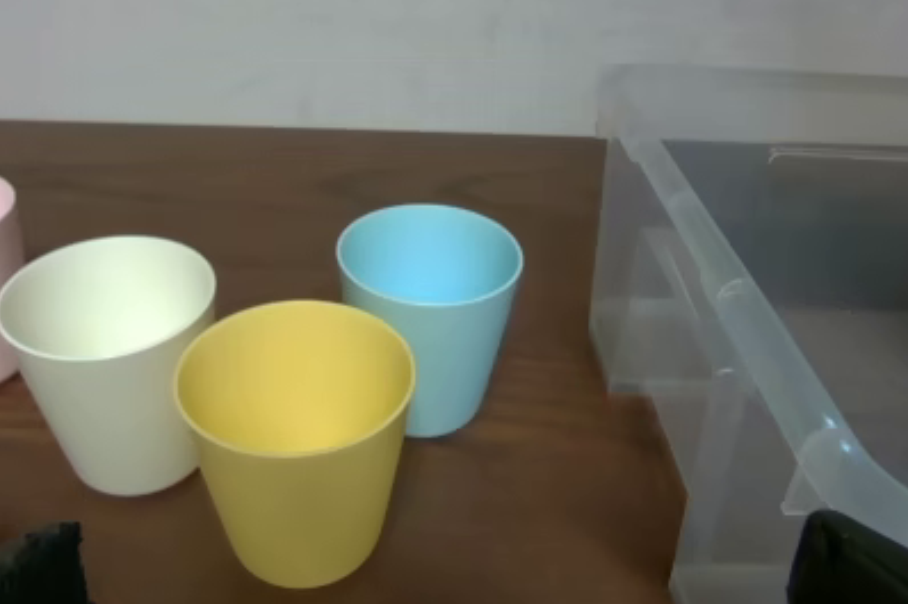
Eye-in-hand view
[request] Select right or left: which way should the yellow cup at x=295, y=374 move to be centred horizontally in this photo?
A. left
B. right
[reply] B
[request] The container at x=822, y=197: which way does the yellow cup have to move to get there, right or left?
A. right
B. left
[reply] A
[request] In the image, is the container at x=822, y=197 down or up with respect to the yellow cup?
A. down
B. up
[reply] B
[request] Looking at this image, if the gripper moves 40 cm forward, will the fingertips travel beyond the yellow cup?
A. No
B. Yes
[reply] B
[request] In the direction the gripper is pointing, would moving 19 cm take the fingertips beyond the container at x=822, y=197?
A. Yes
B. No
[reply] B
